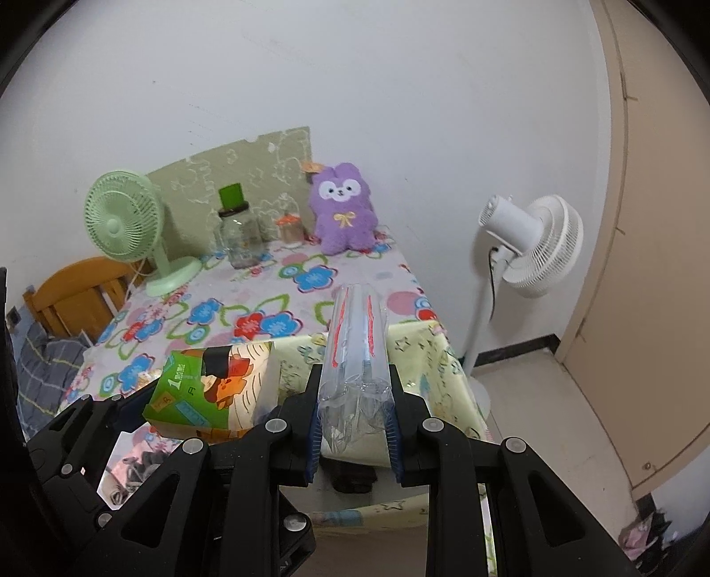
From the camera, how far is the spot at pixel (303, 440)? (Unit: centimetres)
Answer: roughly 7.3 cm
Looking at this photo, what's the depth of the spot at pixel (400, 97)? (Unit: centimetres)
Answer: roughly 51.8 cm
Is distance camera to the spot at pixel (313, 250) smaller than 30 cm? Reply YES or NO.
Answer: NO
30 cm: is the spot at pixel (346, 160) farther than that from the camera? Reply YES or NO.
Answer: YES
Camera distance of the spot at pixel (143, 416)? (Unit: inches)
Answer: roughly 4.2 in
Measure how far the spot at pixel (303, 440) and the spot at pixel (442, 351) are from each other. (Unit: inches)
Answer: roughly 6.3 in
